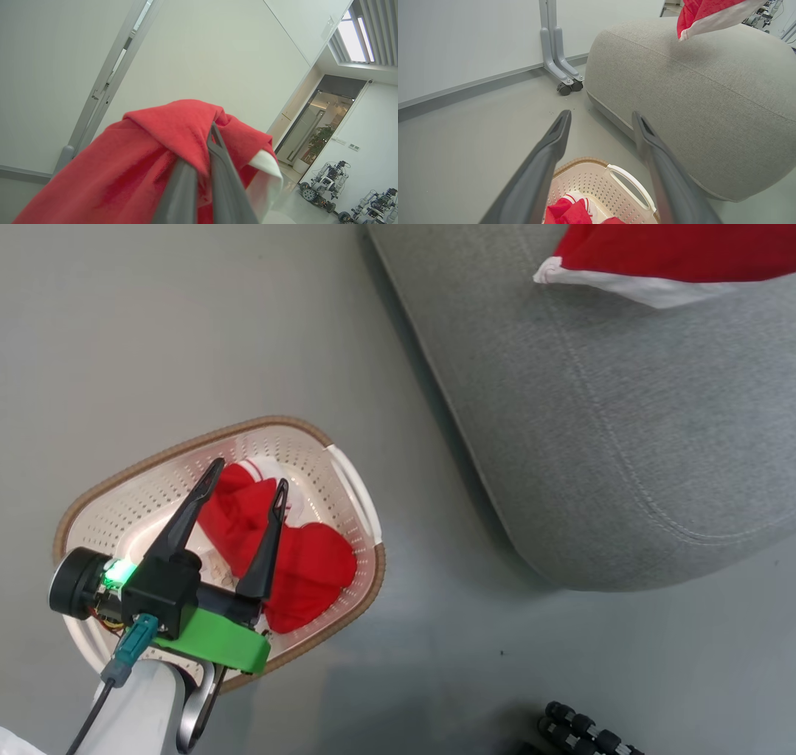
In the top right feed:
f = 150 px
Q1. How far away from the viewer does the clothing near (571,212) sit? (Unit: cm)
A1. approx. 30.2 centimeters

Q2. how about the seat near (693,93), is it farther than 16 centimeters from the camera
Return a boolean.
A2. true

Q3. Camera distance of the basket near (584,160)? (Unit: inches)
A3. approx. 12.6 inches

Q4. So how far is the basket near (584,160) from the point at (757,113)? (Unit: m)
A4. approx. 0.326 meters

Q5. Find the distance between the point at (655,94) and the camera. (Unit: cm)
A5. approx. 35.0 centimeters

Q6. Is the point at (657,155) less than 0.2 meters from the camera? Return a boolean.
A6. true

